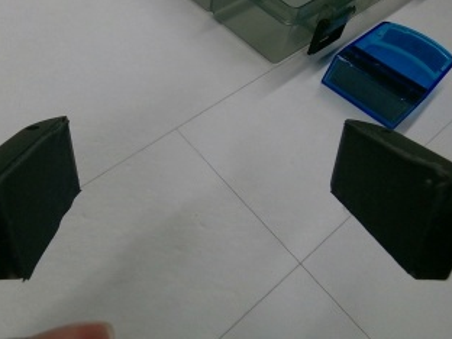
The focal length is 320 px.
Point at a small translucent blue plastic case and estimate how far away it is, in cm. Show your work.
Location: (387, 70)
Edge pixels: (351, 43), (426, 95)
Size in pixels = sqrt((426 - 351)^2 + (95 - 43)^2) = 91 px
True size ≈ 4.9 cm
Distance = focal length * true size / size in pixels = 320 * 4.9 / 91 = 17.2 cm
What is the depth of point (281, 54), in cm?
19.5
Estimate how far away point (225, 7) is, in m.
0.210
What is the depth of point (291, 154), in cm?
17.0
